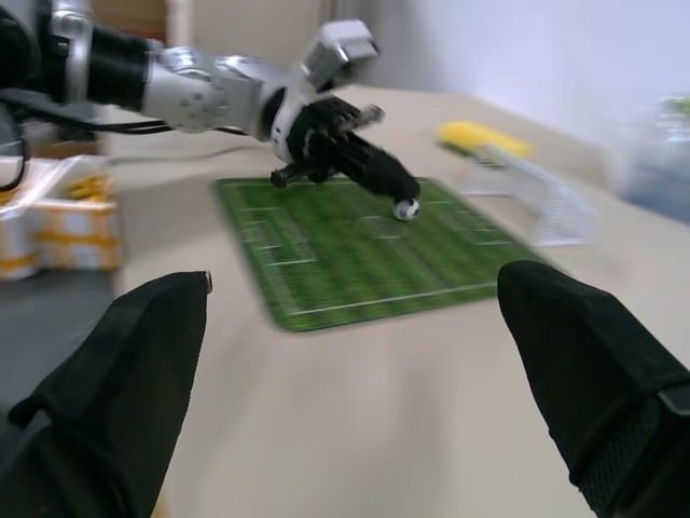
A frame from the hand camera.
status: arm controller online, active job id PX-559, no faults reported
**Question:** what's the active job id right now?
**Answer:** the active job id is PX-559.

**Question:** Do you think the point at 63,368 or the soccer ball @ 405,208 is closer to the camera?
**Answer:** the point at 63,368

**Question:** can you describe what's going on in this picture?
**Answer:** a silver and black robot arm is reaching over a small green mat marked like a sports pitch, with its gripper at a little black and white ball. the mat sits on a pale tabletop with a small white goal and something yellow behind it. two dark gripper fingers poke in from the left and right edges, and there are white and orange boxes off to the left.

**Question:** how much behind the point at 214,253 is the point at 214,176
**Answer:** It's 10.2 cm farther away.

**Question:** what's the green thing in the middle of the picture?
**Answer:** it's a mat made to look like a soccer field, with white line markings.

